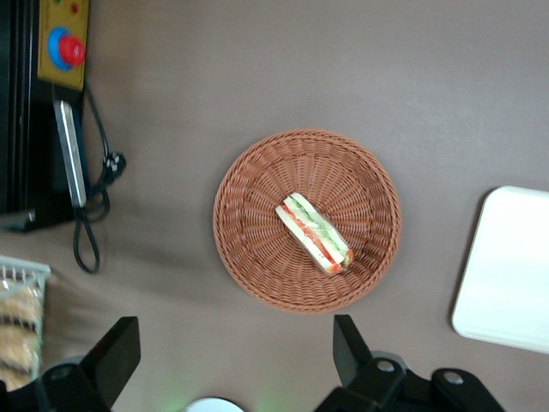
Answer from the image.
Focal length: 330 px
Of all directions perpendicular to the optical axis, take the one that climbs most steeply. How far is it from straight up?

About 80 degrees.

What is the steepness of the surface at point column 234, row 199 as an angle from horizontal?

About 60 degrees.

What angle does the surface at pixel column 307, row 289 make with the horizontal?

About 53 degrees.

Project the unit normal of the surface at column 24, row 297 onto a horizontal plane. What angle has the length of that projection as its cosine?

About 84 degrees.

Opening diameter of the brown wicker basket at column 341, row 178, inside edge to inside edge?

About 10.8 in.

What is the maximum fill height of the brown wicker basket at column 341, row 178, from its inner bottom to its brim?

About 1.7 in.

